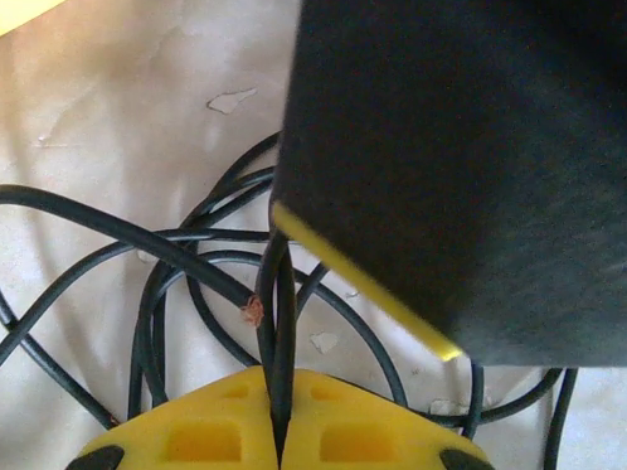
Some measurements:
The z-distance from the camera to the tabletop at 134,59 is 14.8 cm.
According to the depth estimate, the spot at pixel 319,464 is 6.3 cm from the camera.
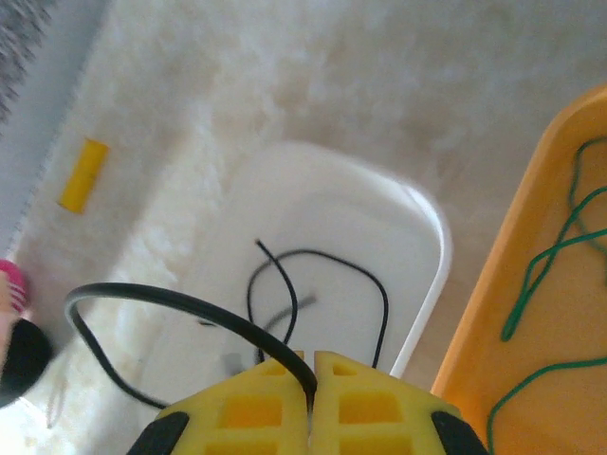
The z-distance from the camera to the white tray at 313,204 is 31.4 cm.
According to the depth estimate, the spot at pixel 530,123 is 25.9 cm from the camera.
